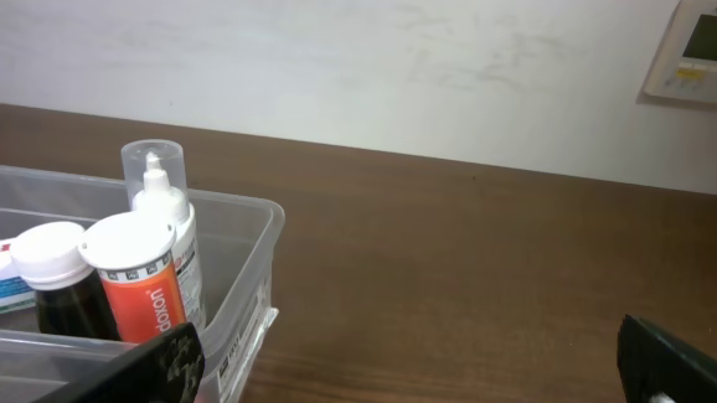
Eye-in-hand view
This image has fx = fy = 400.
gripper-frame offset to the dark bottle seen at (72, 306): 15 cm left, 6 cm down, 8 cm forward
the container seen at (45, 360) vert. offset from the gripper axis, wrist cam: 6 cm down
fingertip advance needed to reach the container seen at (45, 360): 5 cm
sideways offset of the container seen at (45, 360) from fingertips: 14 cm left
